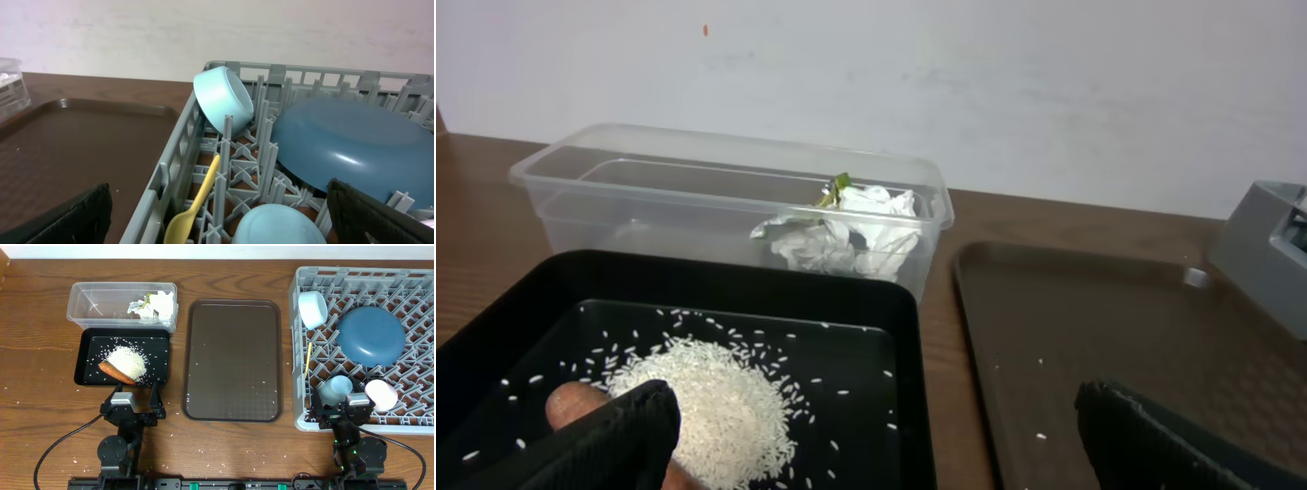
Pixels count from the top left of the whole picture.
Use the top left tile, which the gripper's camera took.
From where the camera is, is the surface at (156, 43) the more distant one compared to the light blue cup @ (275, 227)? yes
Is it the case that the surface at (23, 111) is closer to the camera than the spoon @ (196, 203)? no
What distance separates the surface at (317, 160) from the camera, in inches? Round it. about 9 inches
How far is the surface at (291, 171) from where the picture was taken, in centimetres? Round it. about 25 centimetres
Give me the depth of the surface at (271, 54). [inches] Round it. about 22 inches
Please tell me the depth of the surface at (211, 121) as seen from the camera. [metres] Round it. about 0.32 metres
